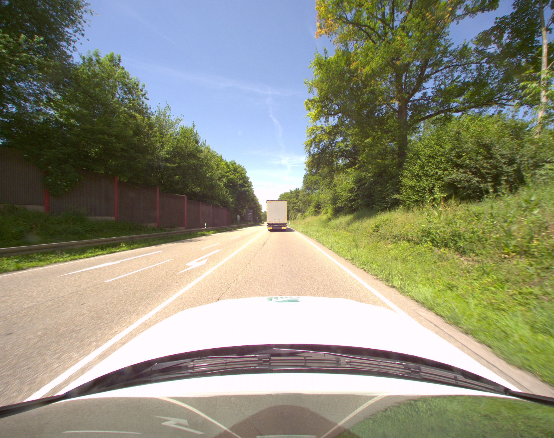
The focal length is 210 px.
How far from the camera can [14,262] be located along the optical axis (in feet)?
26.0

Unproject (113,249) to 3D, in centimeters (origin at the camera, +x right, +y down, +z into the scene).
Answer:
(-919, 172, 1137)

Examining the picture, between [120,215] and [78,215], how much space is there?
3403mm

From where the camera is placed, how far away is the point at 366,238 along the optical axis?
11567 mm

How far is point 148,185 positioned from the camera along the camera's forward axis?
63.4ft

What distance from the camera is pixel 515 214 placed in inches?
218

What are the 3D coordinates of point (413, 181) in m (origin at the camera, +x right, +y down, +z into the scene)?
(6.74, -1.84, 10.57)

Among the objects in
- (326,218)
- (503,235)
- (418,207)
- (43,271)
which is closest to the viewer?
(503,235)

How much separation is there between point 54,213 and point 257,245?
38.5ft

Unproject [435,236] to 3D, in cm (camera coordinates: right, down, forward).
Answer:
(507, 62, 678)

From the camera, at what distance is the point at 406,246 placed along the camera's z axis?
768 cm

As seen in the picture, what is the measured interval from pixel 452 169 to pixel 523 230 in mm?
5546

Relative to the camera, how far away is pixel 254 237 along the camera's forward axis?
709 inches

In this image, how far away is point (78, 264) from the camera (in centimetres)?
792

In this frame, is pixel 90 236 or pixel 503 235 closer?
pixel 503 235

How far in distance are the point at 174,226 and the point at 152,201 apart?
369 centimetres

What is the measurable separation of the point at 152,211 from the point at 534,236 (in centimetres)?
2300

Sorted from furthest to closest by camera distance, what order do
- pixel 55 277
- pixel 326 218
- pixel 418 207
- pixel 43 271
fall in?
pixel 326 218 → pixel 418 207 → pixel 43 271 → pixel 55 277

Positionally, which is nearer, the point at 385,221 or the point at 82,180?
the point at 385,221

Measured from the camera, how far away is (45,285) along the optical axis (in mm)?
5169

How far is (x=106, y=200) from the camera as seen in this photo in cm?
1547

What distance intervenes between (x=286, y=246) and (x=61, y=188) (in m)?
14.1

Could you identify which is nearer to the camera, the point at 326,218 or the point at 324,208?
the point at 326,218
